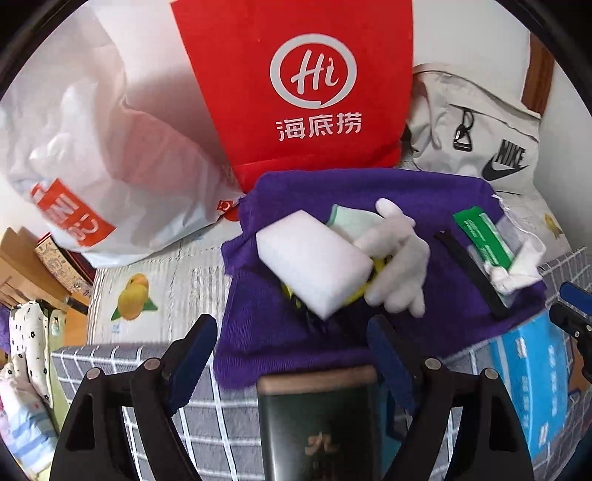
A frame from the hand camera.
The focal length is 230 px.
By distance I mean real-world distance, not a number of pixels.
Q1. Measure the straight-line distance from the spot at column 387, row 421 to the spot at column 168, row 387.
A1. about 18.2 centimetres

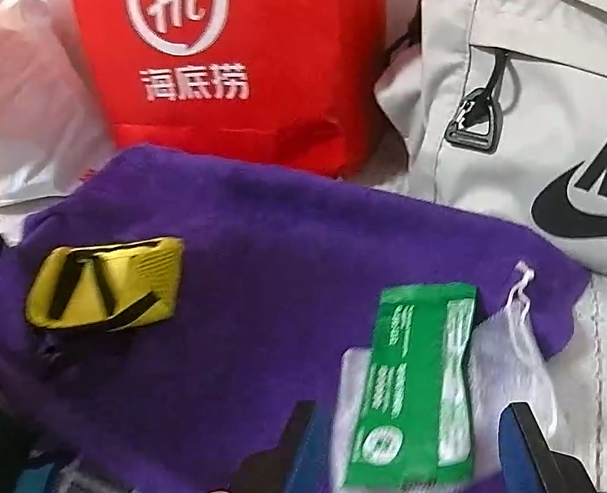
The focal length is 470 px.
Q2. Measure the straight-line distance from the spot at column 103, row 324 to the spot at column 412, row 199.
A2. about 20.3 centimetres

